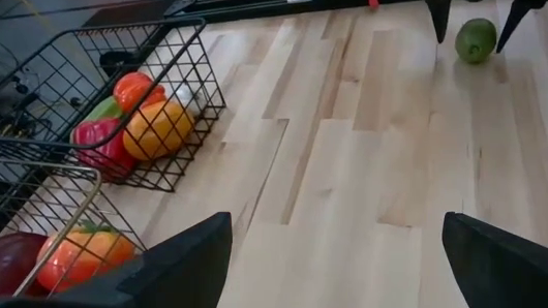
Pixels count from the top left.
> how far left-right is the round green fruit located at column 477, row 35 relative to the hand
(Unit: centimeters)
19.4 cm to the right, approximately.
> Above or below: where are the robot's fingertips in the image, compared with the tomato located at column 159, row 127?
In the image, the robot's fingertips are below the tomato located at column 159, row 127.
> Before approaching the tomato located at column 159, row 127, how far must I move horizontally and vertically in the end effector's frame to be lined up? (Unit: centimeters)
The alignment correction needed for the tomato located at column 159, row 127 in the gripper frame is 19.7 cm to the left and 4.0 cm down.
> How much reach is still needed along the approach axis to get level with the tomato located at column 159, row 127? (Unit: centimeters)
Close to 31.0 cm.
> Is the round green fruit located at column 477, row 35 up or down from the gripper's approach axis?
Shift up.
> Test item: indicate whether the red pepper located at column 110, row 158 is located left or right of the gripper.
Left.
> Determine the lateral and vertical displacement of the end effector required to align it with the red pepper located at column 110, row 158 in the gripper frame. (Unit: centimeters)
Move the gripper 26.0 cm to the left and 7.7 cm down.
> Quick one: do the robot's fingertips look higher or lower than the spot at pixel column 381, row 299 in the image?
In the image, the robot's fingertips appear higher than the spot at pixel column 381, row 299.
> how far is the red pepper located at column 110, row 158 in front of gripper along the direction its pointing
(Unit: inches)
Something like 11.7 in.
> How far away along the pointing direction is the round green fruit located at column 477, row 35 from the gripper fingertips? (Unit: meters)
Estimated 0.341 m.
